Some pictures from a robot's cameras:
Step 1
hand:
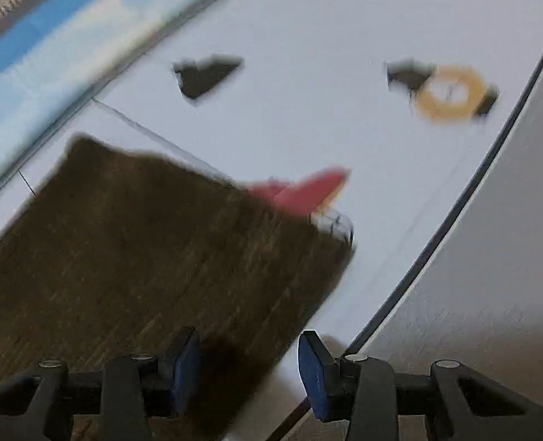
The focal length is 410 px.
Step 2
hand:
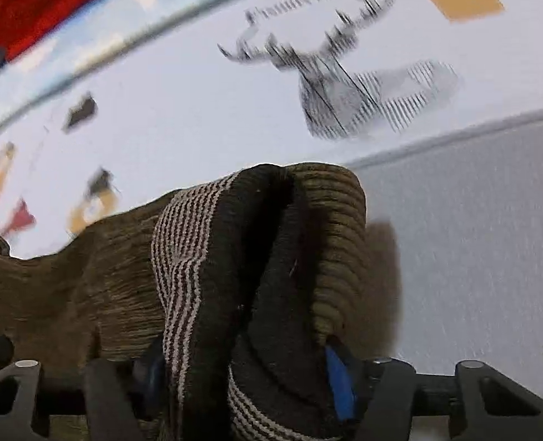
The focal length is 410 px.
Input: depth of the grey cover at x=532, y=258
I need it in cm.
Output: 19.6cm.
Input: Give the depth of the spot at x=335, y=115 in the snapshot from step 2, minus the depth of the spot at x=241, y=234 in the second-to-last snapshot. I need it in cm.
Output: 12.3cm.
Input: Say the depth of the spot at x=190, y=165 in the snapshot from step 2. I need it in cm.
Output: 33.9cm.
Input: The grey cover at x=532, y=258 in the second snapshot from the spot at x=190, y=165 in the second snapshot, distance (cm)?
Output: 26.3cm.
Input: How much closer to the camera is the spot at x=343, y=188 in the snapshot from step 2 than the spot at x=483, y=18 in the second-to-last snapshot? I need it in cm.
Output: 11.5cm.
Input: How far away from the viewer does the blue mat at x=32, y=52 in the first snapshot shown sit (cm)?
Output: 49.3cm.
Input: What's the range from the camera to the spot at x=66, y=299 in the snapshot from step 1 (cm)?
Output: 18.4cm.
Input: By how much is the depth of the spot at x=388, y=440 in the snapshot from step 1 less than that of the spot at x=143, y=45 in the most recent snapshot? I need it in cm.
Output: 45.1cm.
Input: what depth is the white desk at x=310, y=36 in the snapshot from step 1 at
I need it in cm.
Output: 31.0cm.
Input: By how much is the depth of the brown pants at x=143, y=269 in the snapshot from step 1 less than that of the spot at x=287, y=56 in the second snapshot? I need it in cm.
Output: 18.6cm.
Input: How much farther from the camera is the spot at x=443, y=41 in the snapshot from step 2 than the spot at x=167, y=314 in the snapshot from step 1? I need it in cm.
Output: 13.7cm.
